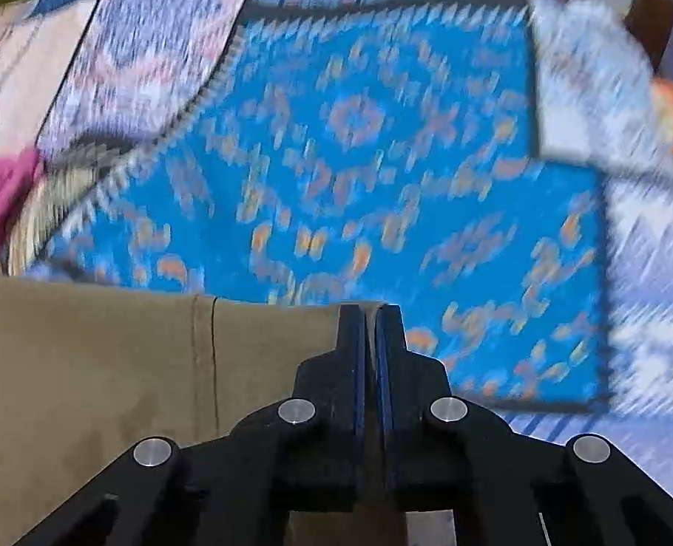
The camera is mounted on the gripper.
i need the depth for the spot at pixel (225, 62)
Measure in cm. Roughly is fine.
34 centimetres
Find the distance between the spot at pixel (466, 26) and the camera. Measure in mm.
291 millimetres
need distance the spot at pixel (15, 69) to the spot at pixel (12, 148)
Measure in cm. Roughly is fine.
14 centimetres
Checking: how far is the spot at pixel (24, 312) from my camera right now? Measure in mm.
152 millimetres
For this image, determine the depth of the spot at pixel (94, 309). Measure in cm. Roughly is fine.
15 centimetres
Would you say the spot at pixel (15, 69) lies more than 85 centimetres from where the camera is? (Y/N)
N
